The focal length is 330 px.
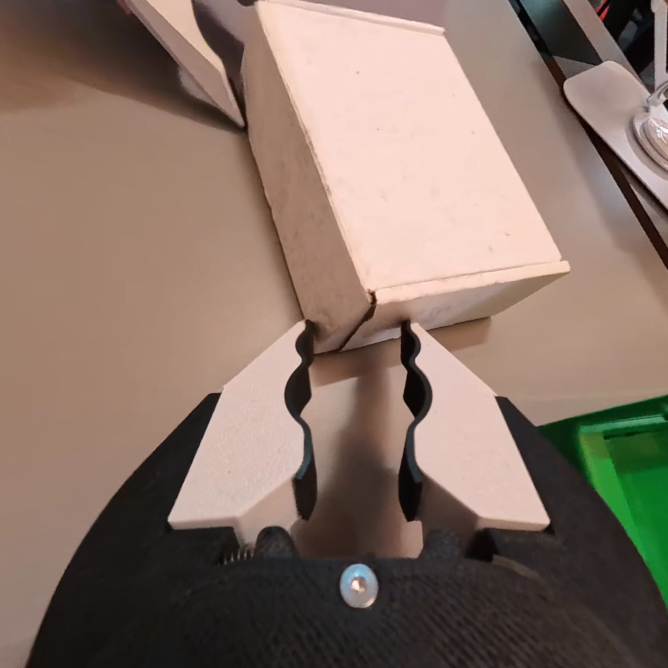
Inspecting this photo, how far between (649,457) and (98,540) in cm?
26.5

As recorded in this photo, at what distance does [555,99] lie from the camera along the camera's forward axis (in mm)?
323

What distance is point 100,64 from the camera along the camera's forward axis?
19.0 cm

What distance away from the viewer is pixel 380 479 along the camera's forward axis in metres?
0.14

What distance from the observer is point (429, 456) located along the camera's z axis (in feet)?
0.23

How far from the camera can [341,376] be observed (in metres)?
0.16

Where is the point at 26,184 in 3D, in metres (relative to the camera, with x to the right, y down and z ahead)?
(-0.128, -0.062, 0.155)

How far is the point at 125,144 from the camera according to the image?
17.6cm

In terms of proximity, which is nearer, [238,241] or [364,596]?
[364,596]

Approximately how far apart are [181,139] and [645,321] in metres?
0.33

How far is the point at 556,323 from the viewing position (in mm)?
208

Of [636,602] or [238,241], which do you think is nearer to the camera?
[636,602]

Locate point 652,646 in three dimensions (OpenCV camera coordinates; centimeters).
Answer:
(4.5, 4.4, 4.1)

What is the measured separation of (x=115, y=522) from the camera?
0.06m

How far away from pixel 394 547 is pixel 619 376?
0.626ft

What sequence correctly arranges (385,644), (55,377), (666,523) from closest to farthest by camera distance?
1. (385,644)
2. (55,377)
3. (666,523)

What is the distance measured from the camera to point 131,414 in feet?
0.43

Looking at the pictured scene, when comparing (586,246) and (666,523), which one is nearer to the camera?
(666,523)

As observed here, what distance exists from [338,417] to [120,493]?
0.09m

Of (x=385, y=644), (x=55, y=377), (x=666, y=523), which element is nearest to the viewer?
(x=385, y=644)

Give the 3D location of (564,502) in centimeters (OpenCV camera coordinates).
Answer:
(4.6, 3.3, 6.0)

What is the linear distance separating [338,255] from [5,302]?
12.5 cm

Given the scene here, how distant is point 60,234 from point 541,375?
24.9 centimetres
